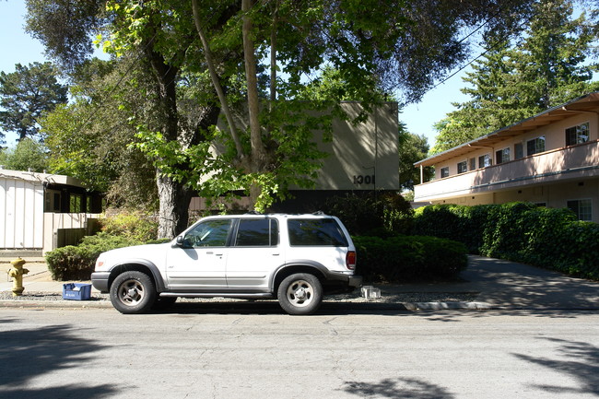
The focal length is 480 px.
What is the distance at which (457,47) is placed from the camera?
1398cm

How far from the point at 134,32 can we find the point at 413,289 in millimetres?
8749

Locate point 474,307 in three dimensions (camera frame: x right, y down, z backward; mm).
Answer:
(3727, 2301, -10242)

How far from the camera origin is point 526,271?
14578 mm

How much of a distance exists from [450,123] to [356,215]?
49313 mm

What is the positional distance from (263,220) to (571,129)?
61.4 feet

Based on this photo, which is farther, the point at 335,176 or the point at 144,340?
the point at 335,176

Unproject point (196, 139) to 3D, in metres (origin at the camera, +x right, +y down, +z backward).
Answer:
(-3.11, -1.81, -14.52)

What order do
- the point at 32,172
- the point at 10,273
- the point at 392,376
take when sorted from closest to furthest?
the point at 392,376, the point at 10,273, the point at 32,172

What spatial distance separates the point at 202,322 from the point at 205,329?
2.34ft

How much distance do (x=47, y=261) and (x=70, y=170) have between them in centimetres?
805

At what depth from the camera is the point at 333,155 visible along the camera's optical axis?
1900 cm

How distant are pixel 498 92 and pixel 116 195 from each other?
35.6 meters

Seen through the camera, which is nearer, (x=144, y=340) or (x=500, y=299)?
(x=144, y=340)

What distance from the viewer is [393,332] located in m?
7.80

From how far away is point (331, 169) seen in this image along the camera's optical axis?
62.0 ft

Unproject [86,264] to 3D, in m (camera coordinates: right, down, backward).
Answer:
(-5.79, 1.75, -13.03)

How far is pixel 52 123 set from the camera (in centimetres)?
2730

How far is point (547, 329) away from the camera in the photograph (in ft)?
26.2

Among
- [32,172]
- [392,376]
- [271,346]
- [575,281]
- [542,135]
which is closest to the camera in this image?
[392,376]

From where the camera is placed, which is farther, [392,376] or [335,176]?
[335,176]

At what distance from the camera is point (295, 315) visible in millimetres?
9164

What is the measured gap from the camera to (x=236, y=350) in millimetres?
6543
